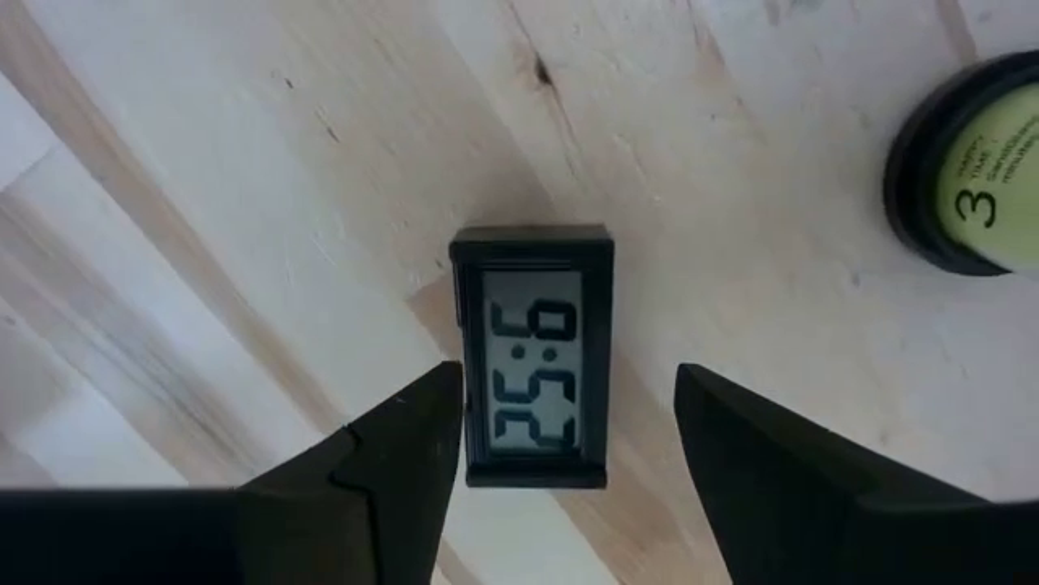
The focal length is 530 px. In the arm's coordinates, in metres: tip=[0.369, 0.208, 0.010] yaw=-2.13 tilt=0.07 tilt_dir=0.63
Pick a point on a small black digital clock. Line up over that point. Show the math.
Small black digital clock: at (534, 358)
Where the gripper would land: (571, 370)
Gap right in the picture ≈ -0.008 m
Gap up in the picture ≈ 0.003 m
Picture right, in the arm's axes = (cos(yaw), sin(yaw)) = (cos(-2.13), sin(-2.13)) = (-0.531, -0.848)
Picture up, in the arm's axes = (-sin(yaw), cos(yaw)) = (0.848, -0.531)
Move = gap right × picture right + gap up × picture up = -0.008 × (-0.531, -0.848) + 0.003 × (0.848, -0.531) = (0.007, 0.005) m
Goal = tip + move = (0.369, 0.208) + (0.007, 0.005) = (0.376, 0.213) m
Length of the move = √(0.007² + 0.005²) = 0.009 m
Lined up before the move (within 0.02 m)? 0.009 < 0.02, so yes
